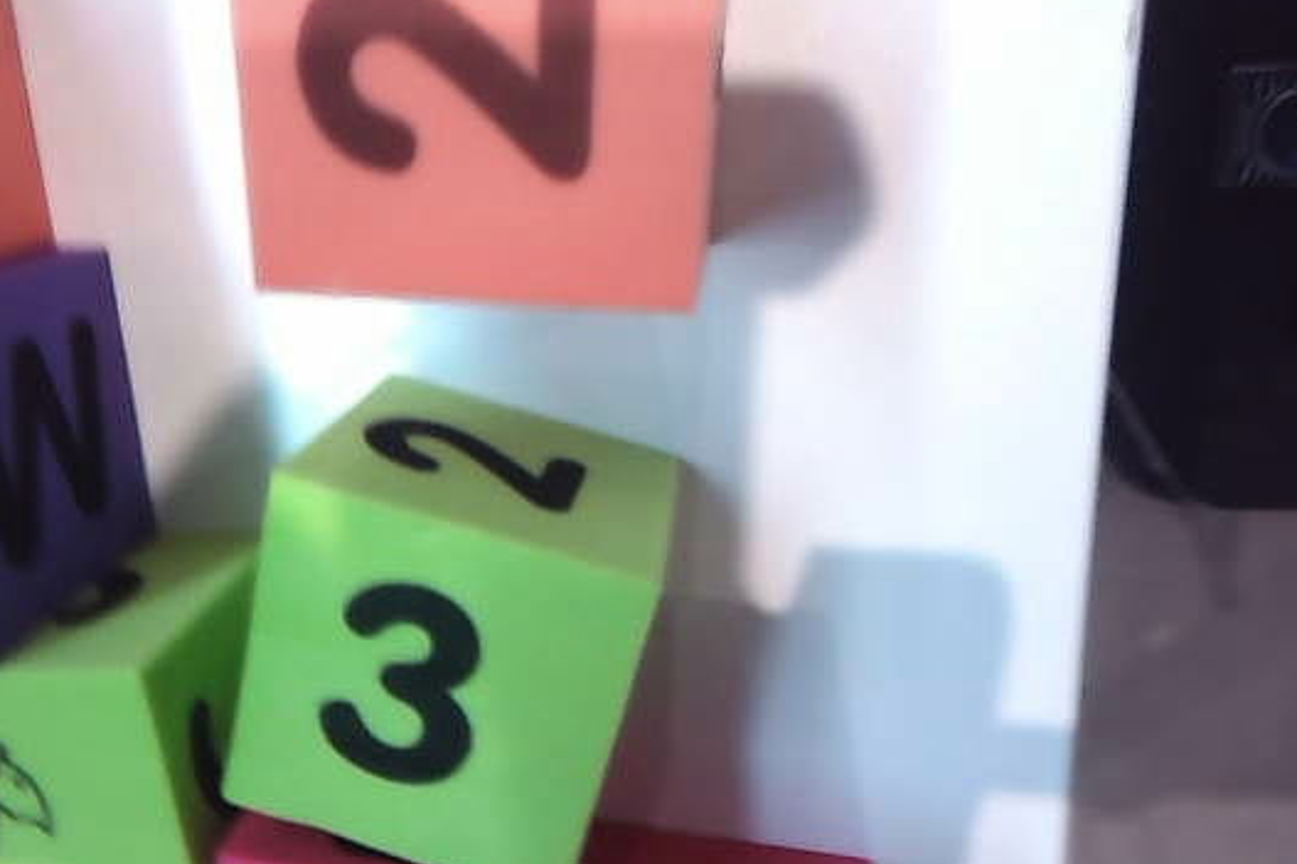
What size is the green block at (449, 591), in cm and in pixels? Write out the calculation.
Physical span ≈ 6.7 cm
Edge pixels: (372, 845), (505, 409)
Apparent span = sqrt((505 - 372)^2 + (845 - 409)^2) = 456 px
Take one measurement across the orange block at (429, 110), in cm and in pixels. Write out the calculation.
Physical span ≈ 5.0 cm
Edge pixels: (242, 110), (714, 110)
Apparent span = 714 - 242 = 472 px
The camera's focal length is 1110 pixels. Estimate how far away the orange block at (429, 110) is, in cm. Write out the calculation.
Distance = focal length * physical span / apparent span = 1110 * 5.0 / 472 = 11.8 cm
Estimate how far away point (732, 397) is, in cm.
17.5
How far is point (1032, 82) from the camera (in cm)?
15.2
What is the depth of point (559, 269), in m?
0.12
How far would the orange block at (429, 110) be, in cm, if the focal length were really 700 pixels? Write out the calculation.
Distance = focal length * physical span / apparent span = 700 * 5.0 / 472 = 7.4 cm
